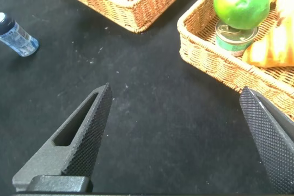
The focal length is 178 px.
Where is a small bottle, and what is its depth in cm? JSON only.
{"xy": [14, 35], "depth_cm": 34.7}
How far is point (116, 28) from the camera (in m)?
0.380
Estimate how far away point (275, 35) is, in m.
0.248
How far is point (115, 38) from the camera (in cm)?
37.0
